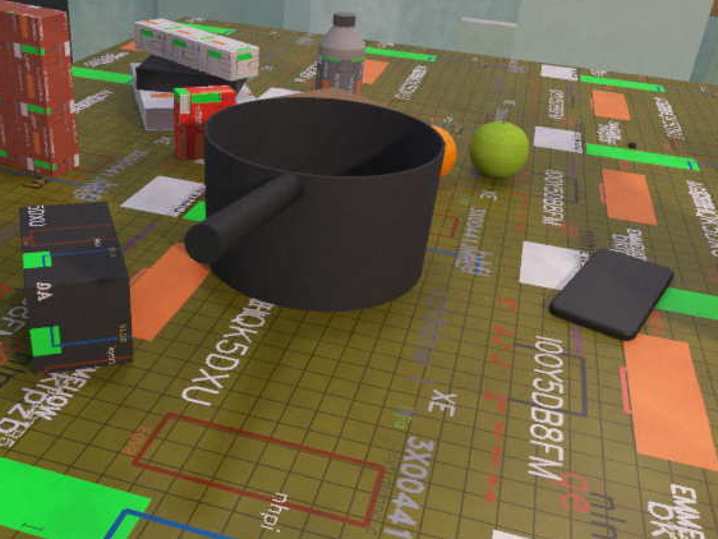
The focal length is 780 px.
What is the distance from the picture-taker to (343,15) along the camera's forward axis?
1.027 m

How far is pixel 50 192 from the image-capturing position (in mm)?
765

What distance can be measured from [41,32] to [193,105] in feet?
0.583

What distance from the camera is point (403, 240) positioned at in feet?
2.025

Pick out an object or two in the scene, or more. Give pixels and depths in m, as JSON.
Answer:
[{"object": "bottle", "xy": [341, 56], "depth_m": 1.032}, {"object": "box", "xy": [194, 116], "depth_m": 0.856}, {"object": "pot", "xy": [328, 217], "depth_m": 0.576}]

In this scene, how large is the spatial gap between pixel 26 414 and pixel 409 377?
257 mm

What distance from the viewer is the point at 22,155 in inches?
31.50

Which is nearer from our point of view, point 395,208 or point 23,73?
point 395,208

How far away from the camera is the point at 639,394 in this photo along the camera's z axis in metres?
0.564

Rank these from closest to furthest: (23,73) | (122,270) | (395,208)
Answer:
1. (122,270)
2. (395,208)
3. (23,73)

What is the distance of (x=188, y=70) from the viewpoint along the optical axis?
992 mm

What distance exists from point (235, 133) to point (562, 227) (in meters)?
0.344

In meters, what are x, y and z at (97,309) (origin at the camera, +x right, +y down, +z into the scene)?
(-0.172, 0.027, 0.501)

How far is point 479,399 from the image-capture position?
0.538m

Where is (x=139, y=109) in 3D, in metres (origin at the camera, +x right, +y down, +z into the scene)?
(-0.290, -0.213, 1.017)

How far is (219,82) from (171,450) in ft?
2.094

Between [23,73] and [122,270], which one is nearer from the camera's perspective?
[122,270]

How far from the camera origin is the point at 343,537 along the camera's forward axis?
16.41 inches
